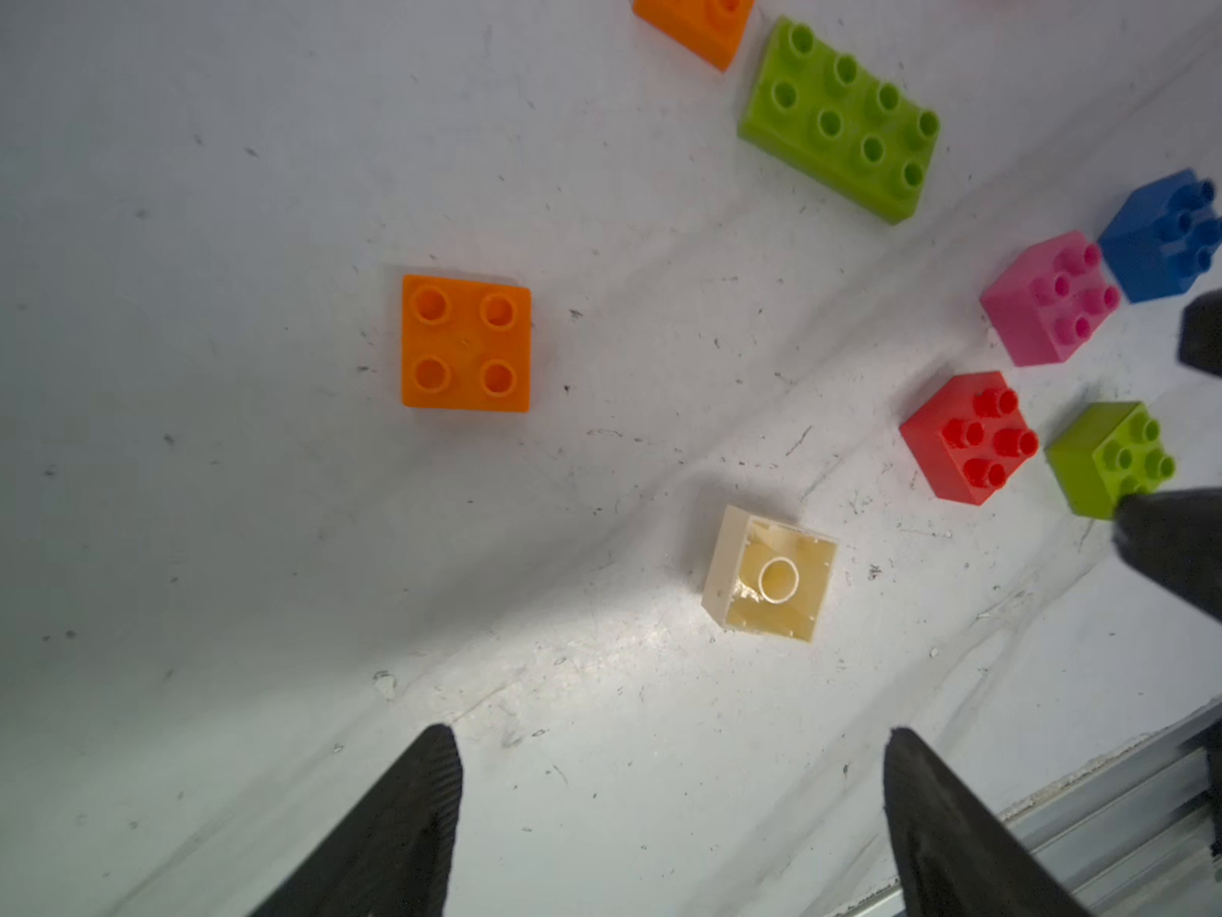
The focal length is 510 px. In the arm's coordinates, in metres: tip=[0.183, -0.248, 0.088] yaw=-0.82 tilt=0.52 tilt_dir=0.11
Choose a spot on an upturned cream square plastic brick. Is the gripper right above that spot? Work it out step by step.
Upturned cream square plastic brick: pixel (771, 575)
Where the gripper would land: (605, 622)
Gap right in the picture ≈ 0.043 m
Gap up in the picture ≈ 0.016 m
Picture right, in the arm's axes = (cos(yaw), sin(yaw)) = (cos(-0.82), sin(-0.82)) = (0.682, -0.731)
Picture up, in the arm's axes = (-sin(yaw), cos(yaw)) = (0.731, 0.682)
Move = gap right · picture right + gap up · picture up = 0.043 · (0.682, -0.731) + 0.016 · (0.731, 0.682) = (0.041, -0.021) m
Goal = tip + move = (0.183, -0.248) + (0.041, -0.021) = (0.224, -0.269) m
Distance to move = √(0.041² + (-0.021)²) = 0.046 m
Lined up (within 0.02 m)? 0.046 ≥ 0.02, so no
